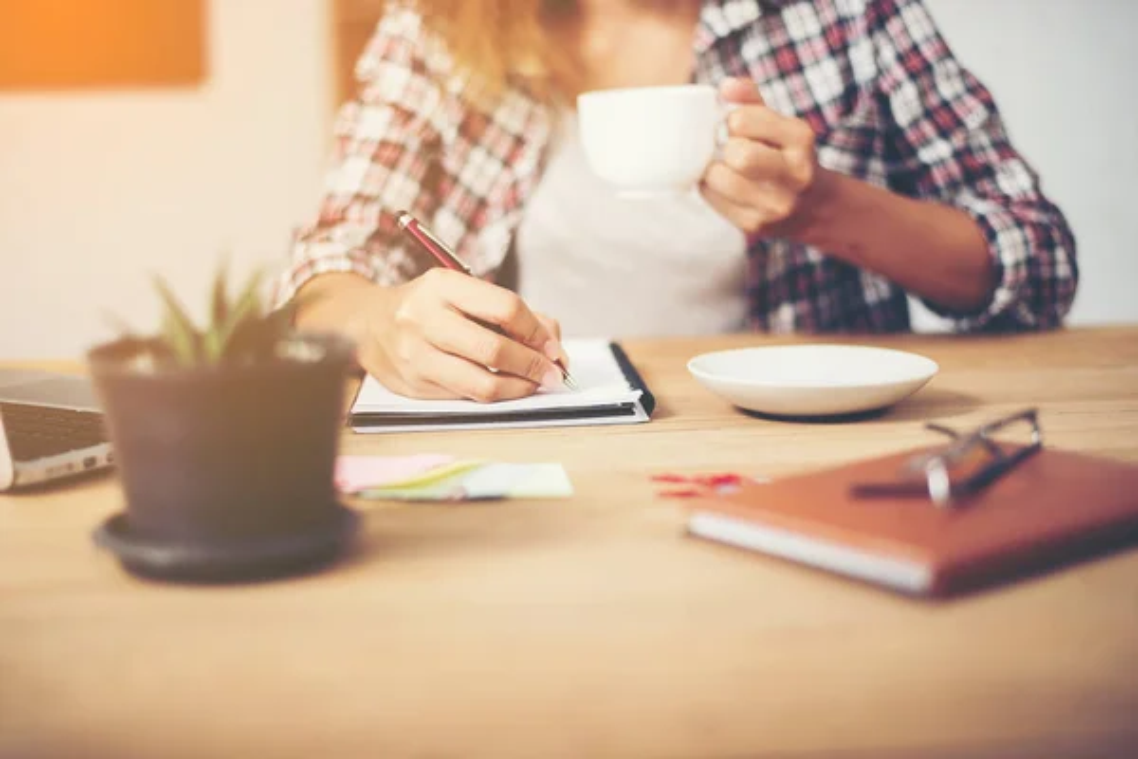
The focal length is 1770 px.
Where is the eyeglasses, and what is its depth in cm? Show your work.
Position in the image: (964, 462)
Edges: (854, 496), (1040, 429)
Span in the image = sqrt((1040 - 854)^2 + (496 - 429)^2) = 198 px
Actual span: about 9.7 cm
Distance from the camera = focal length * actual span / span in the image = 1770 * 9.7 / 198 = 86.7 cm
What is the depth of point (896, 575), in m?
0.794
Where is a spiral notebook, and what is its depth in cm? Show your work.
Position in the image: (541, 408)
Edges: (348, 420), (643, 386)
Span in the image = sqrt((643 - 348)^2 + (420 - 386)^2) = 297 px
Actual span: about 18.5 cm
Distance from the camera = focal length * actual span / span in the image = 1770 * 18.5 / 297 = 110.3 cm
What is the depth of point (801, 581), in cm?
81.0
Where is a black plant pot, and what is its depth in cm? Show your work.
Position in the image: (226, 462)
Edges: (122, 479), (338, 441)
Span in the image = sqrt((338 - 122)^2 + (479 - 441)^2) = 219 px
Actual span: about 9.9 cm
Distance from the camera = focal length * actual span / span in the image = 1770 * 9.9 / 219 = 80.0 cm
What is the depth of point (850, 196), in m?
1.398
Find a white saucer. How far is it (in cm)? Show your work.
Position in the image: (812, 378)
Edges: (689, 370), (932, 376)
Span in the image = sqrt((932 - 689)^2 + (376 - 370)^2) = 243 px
Actual span: about 15.5 cm
Distance from the camera = focal length * actual span / span in the image = 1770 * 15.5 / 243 = 112.9 cm
